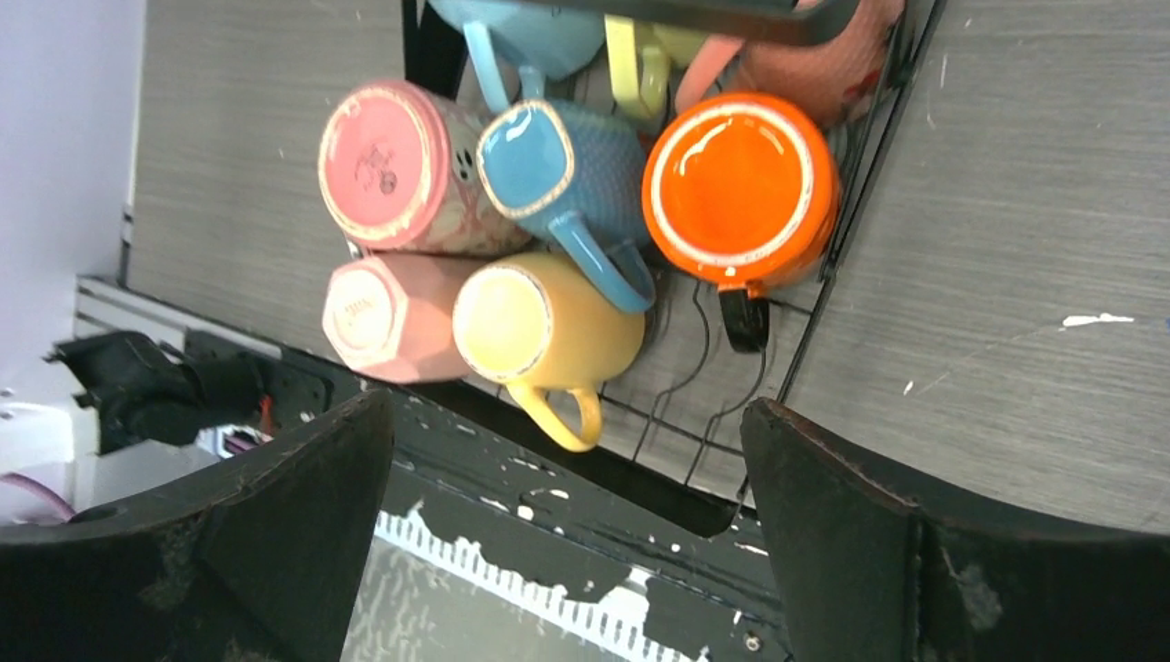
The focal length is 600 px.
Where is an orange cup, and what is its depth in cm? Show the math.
Location: (742, 186)
Opposite edges: (676, 265), (830, 151)
Size in the image = sqrt((830 - 676)^2 + (265 - 151)^2) = 192 px
True size ≈ 7.7 cm
Depth = focal length * true size / size in the image = 600 * 7.7 / 192 = 24.1 cm
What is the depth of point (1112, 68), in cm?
28.5
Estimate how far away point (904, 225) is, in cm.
32.6
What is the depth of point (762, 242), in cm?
25.3
